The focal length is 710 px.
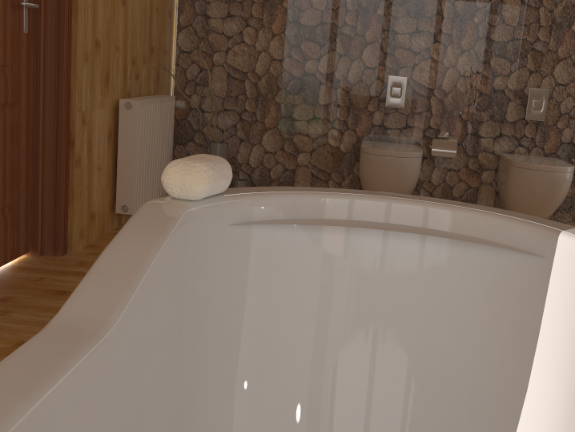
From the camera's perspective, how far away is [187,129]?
15.4 feet

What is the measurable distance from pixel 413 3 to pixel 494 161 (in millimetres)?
1116

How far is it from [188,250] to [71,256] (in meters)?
2.21

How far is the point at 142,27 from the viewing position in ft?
13.0

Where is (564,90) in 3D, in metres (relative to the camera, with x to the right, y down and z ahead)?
(1.73, -0.78, 4.34)

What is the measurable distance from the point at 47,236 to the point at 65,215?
0.41ft

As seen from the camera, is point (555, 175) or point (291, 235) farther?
point (555, 175)

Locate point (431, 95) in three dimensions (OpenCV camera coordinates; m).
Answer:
(0.91, -0.76, 4.45)

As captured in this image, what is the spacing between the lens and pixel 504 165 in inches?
168

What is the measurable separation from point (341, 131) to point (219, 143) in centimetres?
79

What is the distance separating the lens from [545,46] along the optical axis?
4303mm

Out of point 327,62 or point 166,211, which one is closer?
point 166,211

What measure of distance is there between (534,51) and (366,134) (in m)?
1.15

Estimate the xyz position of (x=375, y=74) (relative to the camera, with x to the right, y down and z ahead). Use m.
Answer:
(0.56, -0.90, 4.47)

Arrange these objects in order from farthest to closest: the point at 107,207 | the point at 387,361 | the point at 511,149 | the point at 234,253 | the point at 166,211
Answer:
the point at 511,149, the point at 107,207, the point at 387,361, the point at 234,253, the point at 166,211

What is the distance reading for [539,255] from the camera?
1.31m

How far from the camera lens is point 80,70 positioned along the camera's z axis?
3.22m

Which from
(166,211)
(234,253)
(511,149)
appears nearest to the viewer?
(166,211)

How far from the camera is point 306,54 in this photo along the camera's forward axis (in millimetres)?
4496

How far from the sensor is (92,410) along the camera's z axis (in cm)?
88

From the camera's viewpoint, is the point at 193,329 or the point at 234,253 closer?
the point at 193,329

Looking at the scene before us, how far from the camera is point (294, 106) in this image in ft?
15.0

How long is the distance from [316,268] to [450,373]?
345 millimetres
